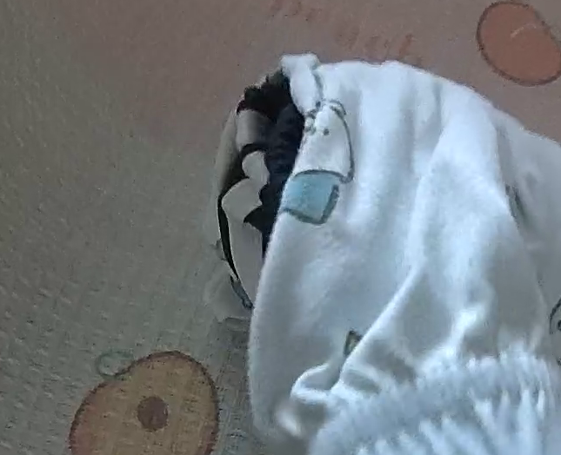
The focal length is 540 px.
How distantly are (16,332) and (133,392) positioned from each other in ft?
0.20

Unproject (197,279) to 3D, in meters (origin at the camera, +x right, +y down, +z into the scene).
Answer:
(-0.037, 0.022, 0.237)

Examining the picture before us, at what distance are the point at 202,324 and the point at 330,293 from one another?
0.451ft

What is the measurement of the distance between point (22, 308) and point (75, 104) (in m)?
0.10

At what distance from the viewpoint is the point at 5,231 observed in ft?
0.73

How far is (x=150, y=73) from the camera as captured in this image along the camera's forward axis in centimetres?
28.4

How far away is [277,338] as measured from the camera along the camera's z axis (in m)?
0.10

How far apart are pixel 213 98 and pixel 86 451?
0.633 ft

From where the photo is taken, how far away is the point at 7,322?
0.21m

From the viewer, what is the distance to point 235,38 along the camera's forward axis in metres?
0.31

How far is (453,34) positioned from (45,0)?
0.807 ft

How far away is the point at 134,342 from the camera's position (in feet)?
0.72

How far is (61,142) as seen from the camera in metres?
0.25

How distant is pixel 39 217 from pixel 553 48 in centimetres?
31.4

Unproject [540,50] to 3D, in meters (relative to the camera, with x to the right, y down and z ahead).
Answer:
(0.159, -0.127, 0.313)

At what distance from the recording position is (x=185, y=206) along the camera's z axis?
259 mm

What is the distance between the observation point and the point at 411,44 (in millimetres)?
323

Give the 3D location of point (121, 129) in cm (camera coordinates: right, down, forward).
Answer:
(-8.3, -5.4, 26.9)
